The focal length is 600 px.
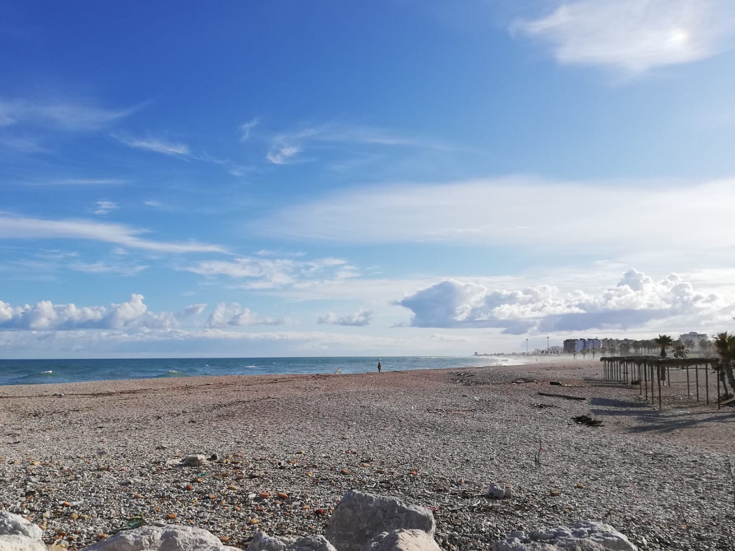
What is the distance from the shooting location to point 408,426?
18489mm

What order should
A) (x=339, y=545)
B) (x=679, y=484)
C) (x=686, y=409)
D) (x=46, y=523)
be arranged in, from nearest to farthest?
1. (x=339, y=545)
2. (x=46, y=523)
3. (x=679, y=484)
4. (x=686, y=409)

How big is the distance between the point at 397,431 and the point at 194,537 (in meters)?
11.9

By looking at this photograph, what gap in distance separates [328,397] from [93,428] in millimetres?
10956

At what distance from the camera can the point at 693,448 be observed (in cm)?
1542

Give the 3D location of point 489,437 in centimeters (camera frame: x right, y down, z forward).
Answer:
(337, 452, 1656)

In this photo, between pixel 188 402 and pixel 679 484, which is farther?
pixel 188 402

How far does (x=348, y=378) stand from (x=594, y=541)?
48.7 metres

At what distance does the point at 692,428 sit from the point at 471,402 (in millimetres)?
9184

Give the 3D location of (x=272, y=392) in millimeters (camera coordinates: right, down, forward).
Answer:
(-5444, 6792, 34416)

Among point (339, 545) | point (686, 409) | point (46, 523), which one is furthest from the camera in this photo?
point (686, 409)

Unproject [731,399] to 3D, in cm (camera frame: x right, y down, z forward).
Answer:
(1773, 609, 2921)

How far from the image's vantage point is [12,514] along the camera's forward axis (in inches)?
279

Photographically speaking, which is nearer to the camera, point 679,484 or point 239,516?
point 239,516

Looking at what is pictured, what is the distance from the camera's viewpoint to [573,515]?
888 cm

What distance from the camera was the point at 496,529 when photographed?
8.13m

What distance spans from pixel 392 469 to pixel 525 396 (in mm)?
20643

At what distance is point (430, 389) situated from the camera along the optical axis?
3510cm

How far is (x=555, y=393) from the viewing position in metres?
32.9

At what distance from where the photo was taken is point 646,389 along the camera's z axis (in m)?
30.8

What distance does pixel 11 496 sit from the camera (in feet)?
32.0

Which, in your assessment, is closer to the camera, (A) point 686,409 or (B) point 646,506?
(B) point 646,506

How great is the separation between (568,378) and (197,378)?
122 ft
